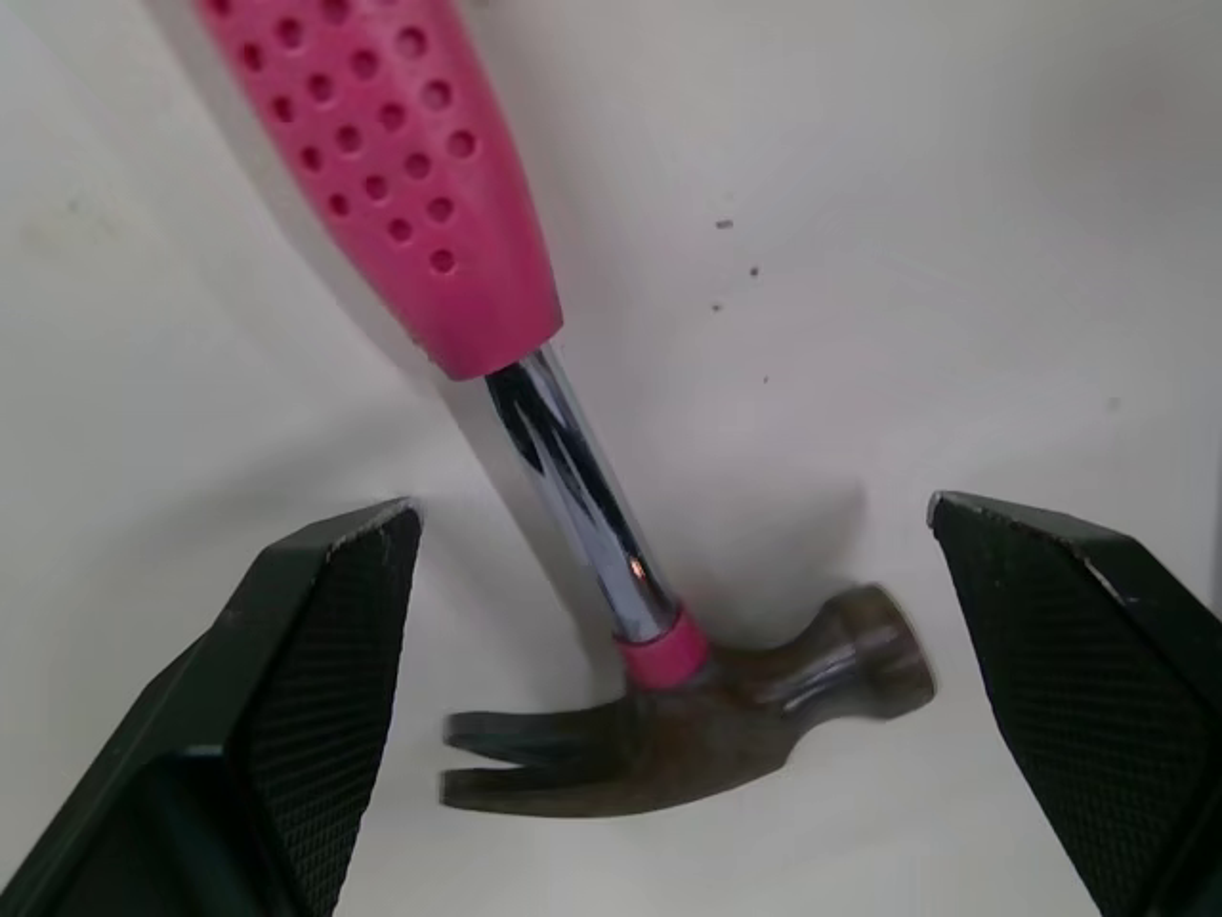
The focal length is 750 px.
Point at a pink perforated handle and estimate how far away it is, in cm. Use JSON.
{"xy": [371, 94], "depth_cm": 6.9}
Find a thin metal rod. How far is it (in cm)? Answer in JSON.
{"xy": [541, 415], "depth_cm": 9.2}
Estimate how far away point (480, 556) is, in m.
0.107
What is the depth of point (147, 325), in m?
0.087
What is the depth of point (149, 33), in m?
0.074
